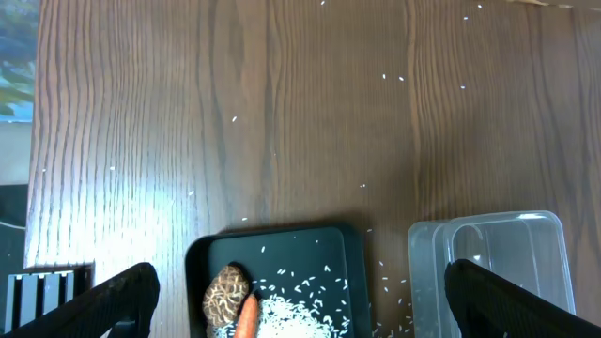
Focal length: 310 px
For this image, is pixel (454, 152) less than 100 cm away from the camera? Yes
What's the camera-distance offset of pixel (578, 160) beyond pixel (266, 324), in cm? 10 cm
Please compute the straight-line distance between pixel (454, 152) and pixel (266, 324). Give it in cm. 32 cm
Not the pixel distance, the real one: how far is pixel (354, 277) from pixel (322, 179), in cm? 12 cm
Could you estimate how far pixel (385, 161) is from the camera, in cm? 39 cm
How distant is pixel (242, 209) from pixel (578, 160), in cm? 49 cm
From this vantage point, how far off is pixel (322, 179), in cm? 38 cm
